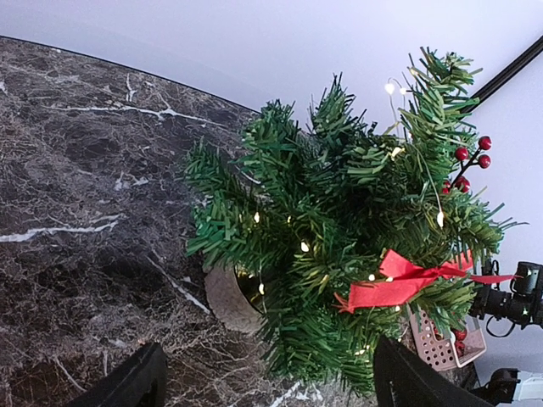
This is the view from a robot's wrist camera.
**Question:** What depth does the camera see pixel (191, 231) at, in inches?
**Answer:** Roughly 12.8 inches.

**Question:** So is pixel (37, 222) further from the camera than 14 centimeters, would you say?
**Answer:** yes

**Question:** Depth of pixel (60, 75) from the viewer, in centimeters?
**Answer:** 30.7 centimeters from the camera.

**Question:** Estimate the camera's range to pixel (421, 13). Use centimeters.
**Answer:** Roughly 46.3 centimeters from the viewpoint.

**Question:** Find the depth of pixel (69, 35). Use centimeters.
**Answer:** Depth: 34.0 centimeters.

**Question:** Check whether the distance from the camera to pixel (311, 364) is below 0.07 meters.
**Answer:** no

